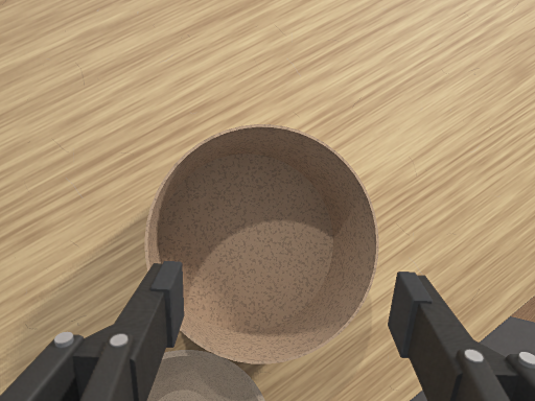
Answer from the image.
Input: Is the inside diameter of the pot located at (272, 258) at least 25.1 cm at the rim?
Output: No.
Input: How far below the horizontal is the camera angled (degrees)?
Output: 77
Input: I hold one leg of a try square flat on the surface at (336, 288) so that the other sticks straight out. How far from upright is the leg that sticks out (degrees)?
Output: 89
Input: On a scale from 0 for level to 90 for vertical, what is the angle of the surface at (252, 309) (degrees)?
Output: 0
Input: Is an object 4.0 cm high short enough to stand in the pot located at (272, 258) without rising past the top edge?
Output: Yes.
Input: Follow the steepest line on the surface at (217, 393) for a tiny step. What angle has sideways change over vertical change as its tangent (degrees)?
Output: 52
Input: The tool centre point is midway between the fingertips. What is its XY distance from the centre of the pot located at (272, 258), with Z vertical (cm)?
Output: 2.8
